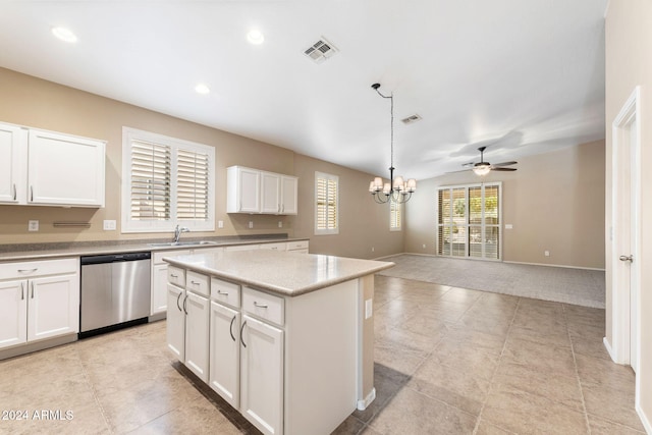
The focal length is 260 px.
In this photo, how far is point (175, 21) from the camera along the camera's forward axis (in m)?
2.21

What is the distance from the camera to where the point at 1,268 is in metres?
2.30

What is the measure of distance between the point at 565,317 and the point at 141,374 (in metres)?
4.82

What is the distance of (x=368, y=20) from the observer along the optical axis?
230cm

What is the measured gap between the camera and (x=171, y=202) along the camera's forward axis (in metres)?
3.89

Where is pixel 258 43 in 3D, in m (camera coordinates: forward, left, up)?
(2.49, 0.64, 1.65)

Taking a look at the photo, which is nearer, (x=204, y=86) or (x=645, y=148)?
(x=645, y=148)

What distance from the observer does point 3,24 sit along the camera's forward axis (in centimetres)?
219

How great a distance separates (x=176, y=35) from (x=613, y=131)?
4031 millimetres

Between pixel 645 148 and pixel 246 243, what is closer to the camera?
pixel 645 148

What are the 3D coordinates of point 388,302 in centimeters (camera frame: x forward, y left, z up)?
(410, -98, -132)

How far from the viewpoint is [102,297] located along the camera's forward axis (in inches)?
111

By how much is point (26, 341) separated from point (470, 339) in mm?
4307

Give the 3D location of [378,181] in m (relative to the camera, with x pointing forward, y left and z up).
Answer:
(4.34, -0.86, 0.59)

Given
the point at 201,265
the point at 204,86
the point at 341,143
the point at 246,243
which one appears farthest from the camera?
the point at 341,143

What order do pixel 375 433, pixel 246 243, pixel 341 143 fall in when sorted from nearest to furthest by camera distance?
pixel 375 433 < pixel 246 243 < pixel 341 143

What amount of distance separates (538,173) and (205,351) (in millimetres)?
9082

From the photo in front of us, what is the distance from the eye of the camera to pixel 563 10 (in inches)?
92.4

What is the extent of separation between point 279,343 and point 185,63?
289 cm

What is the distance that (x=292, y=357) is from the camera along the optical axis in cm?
132

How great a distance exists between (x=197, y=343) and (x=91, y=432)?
2.21 ft

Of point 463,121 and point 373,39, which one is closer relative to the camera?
point 373,39

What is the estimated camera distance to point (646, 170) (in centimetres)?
167
